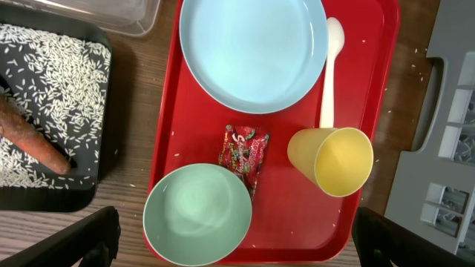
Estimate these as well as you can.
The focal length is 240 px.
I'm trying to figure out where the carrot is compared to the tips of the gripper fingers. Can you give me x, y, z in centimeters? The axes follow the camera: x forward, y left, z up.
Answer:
(13.6, 21.3, 3.7)
